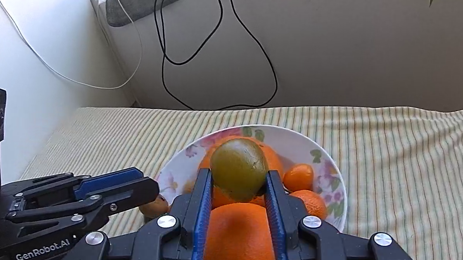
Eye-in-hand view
> Can I get the width of the greenish-brown round fruit? Round it.
3 cm
> How far is the floral bowl from me, looking through this camera? Round it.
18 cm
